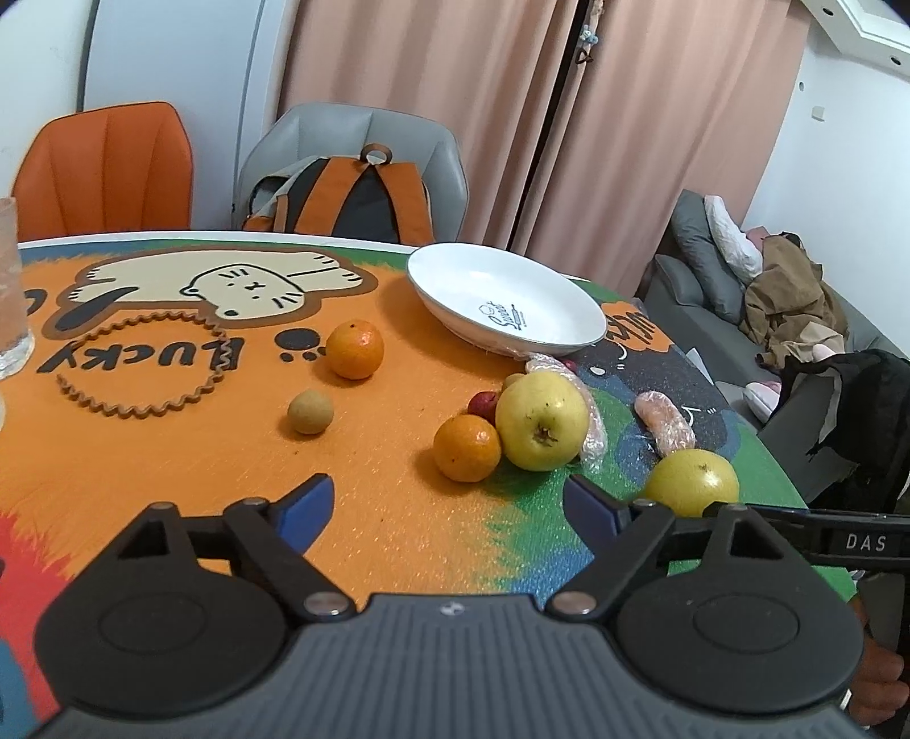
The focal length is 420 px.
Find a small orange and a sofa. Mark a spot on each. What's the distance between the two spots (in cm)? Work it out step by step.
Small orange: at (468, 448), depth ~ 23.1 cm
Sofa: at (699, 327), depth ~ 165.6 cm
Difference across the image ~ 114.0 cm
Depth difference = 165.6 - 23.1 = 142.5 cm
Distance = sqrt(difference across the image**2 + depth difference**2) = sqrt(114.0**2 + 142.5**2) = 182.5 cm
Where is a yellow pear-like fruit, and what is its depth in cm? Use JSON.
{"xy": [542, 421], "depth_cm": 22.9}
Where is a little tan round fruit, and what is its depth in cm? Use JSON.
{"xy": [310, 411], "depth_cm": 23.8}
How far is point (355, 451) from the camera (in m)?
0.246
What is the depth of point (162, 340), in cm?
27.4
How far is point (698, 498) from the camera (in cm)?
21.7
